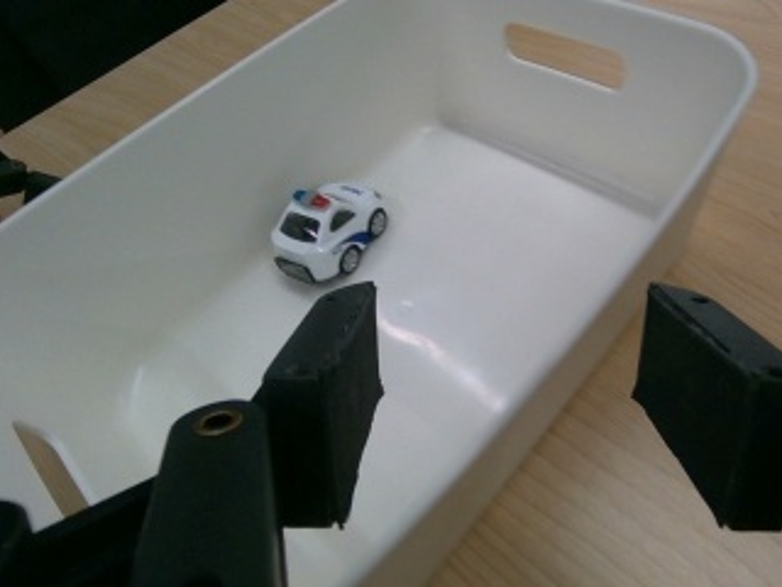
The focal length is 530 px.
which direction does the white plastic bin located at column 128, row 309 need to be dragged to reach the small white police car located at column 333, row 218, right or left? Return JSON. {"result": "right"}
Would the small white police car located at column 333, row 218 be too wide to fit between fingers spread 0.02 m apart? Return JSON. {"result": true}
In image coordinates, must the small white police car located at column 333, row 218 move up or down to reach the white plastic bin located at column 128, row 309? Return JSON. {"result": "down"}
